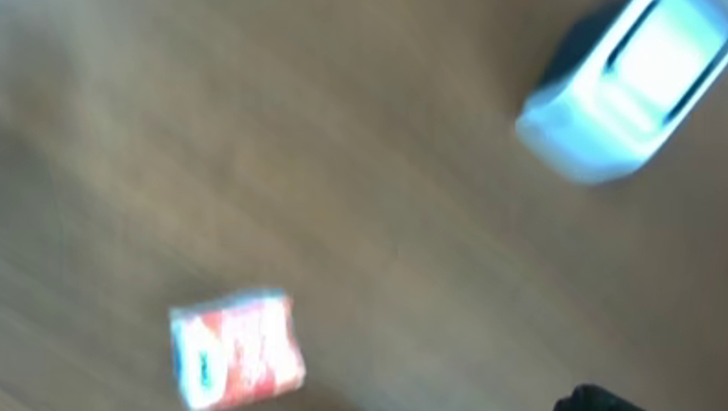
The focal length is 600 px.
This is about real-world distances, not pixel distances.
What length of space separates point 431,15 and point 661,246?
0.28 meters

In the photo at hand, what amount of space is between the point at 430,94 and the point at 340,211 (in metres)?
0.11

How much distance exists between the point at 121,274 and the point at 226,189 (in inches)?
3.25

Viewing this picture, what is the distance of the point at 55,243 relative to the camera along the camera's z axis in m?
0.32

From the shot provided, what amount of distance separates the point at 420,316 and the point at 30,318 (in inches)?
10.04

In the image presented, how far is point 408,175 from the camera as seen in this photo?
1.413 ft

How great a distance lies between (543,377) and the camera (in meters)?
0.47

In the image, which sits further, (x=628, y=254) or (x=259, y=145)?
(x=628, y=254)

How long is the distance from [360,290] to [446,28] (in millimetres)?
204

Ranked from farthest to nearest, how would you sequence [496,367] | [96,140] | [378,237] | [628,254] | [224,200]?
[628,254] > [496,367] > [378,237] > [224,200] > [96,140]

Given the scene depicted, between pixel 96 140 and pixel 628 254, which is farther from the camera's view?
pixel 628 254

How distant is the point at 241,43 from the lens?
0.38m

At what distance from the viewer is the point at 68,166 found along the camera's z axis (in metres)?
0.33

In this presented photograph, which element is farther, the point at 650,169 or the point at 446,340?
the point at 650,169

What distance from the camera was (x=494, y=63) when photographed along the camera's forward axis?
18.53 inches

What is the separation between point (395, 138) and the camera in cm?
42.8

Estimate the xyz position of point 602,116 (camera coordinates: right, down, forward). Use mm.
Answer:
(162, -61, 435)

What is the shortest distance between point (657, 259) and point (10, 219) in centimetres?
49.7

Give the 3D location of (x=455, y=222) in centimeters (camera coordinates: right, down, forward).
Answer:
(6.5, 1.3, 44.6)

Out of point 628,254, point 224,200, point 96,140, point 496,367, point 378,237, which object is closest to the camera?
point 96,140

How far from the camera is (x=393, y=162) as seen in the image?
1.398ft

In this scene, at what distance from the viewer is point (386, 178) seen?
16.63 inches

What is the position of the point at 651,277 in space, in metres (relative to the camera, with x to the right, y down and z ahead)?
(0.237, 0.061, 0.530)
